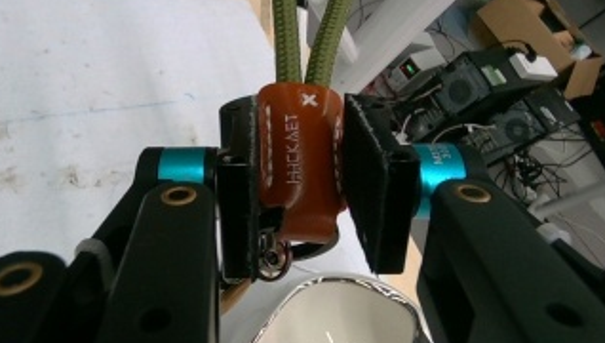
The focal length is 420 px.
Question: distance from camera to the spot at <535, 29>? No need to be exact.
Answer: 2.2 meters

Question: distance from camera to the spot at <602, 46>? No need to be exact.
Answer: 2.7 meters

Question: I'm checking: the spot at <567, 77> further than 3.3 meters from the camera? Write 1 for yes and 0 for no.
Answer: 0

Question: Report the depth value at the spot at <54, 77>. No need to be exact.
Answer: 0.3 meters

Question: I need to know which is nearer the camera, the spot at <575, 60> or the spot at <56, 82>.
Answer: The spot at <56, 82>

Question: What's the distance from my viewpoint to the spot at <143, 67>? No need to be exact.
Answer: 0.3 meters

